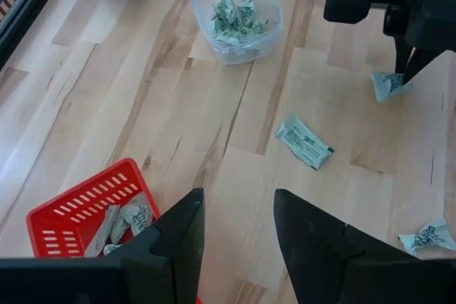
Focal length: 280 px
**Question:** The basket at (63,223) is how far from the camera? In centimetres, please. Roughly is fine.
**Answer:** roughly 28 cm

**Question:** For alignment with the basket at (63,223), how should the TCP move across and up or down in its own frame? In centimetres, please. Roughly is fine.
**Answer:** 17 cm to the left, 11 cm down

